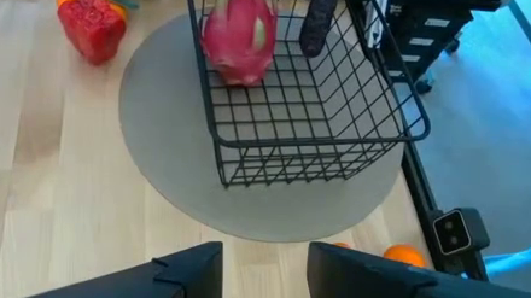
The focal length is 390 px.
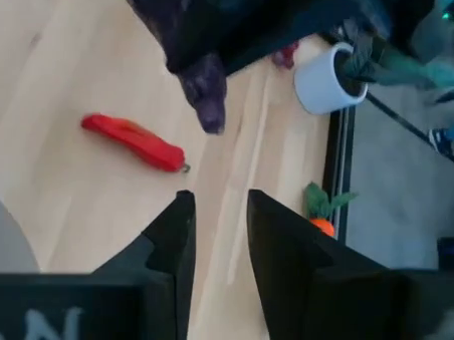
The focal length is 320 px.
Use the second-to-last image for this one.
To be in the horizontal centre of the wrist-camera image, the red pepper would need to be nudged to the right.
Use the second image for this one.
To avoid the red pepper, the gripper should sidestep right.
